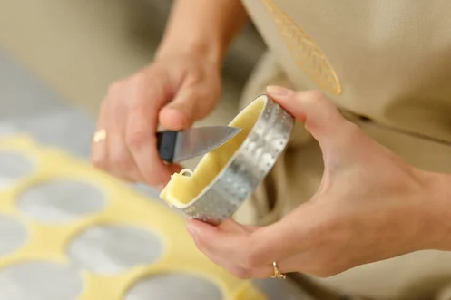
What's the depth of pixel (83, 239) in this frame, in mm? 703mm
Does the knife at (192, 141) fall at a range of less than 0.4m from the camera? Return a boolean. false
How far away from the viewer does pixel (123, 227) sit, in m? 0.716m
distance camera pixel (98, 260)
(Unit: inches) 26.8in
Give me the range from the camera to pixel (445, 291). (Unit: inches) 25.2in
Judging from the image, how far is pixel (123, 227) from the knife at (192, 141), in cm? 15.5cm
